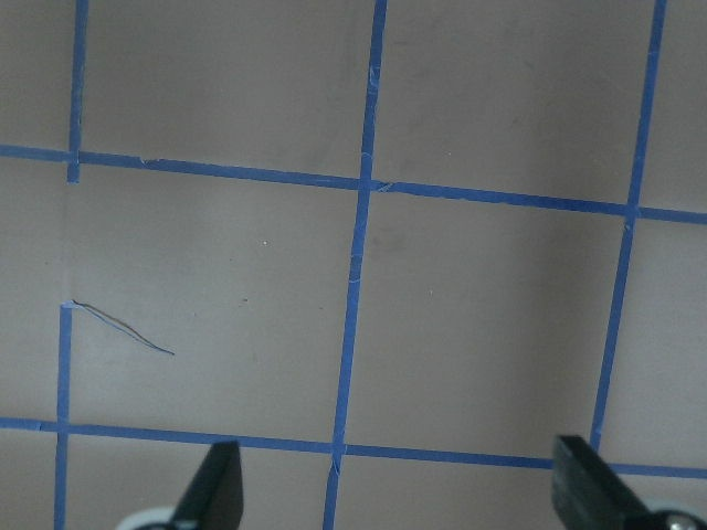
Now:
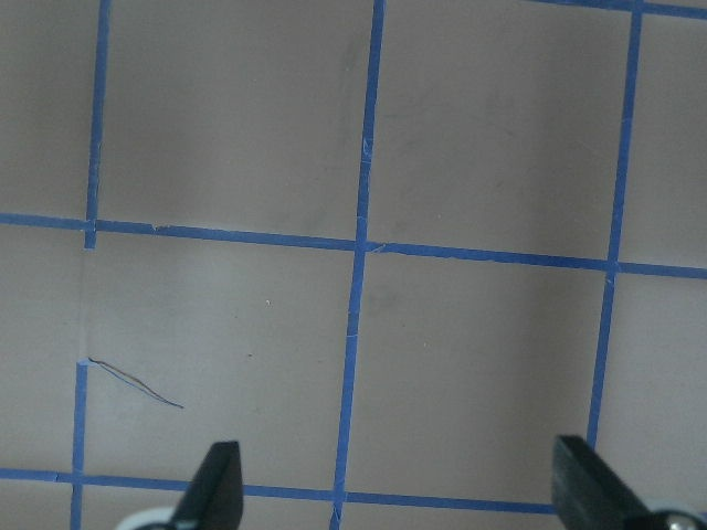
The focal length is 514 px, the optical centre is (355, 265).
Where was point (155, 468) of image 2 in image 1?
[144, 418]
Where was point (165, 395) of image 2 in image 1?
[155, 341]
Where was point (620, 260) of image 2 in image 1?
[640, 204]
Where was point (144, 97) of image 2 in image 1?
[131, 16]
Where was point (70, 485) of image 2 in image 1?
[54, 434]
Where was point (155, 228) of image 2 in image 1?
[143, 161]
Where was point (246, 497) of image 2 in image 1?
[241, 448]
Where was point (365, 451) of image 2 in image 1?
[366, 402]
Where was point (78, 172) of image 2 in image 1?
[60, 99]
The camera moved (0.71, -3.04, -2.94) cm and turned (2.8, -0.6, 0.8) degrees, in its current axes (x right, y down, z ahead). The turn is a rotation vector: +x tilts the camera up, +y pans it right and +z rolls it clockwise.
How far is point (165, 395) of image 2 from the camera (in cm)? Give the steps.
Same point in image 1: (155, 341)
Lens distortion: small
Without the rotation = (155, 341) rotated by (-2.8, 0.6, -0.8) degrees = (161, 369)
Disparity in y = 369 - 395 = -26 px
Pixels from centre = 369 - 265 = 104 px
Depth = (focal length * move down - pixels from centre * move ahead) / disparity = (514 * (-3.04) - 104 * (-2.94)) / (-26) = (-1562.56 - (-305.76)) / (-26) = -1256.8 / (-26) = 48.3 cm
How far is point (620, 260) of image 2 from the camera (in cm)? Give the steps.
Same point in image 1: (640, 204)
Lens distortion: small
Without the rotation = (640, 204) rotated by (-2.8, 0.6, -0.8) degrees = (645, 225)
Disparity in y = 225 - 260 = -35 px
Pixels from centre = 225 - 265 = -40 px
Depth = (focal length * move down - pixels from centre * move ahead) / disparity = (514 * (-3.04) - (-40) * (-2.94)) / (-35) = (-1562.56 - 117.6) / (-35) = -1680.16 / (-35) = 48.0 cm
